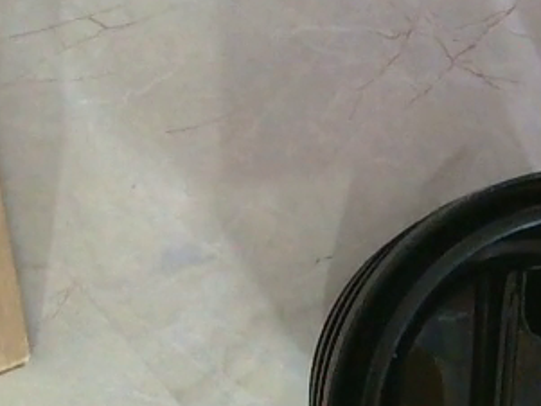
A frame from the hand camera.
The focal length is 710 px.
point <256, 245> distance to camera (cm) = 17.6
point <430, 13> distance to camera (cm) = 17.6
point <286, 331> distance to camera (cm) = 17.5
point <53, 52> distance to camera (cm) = 18.1
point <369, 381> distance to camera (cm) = 11.3
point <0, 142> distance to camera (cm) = 18.1
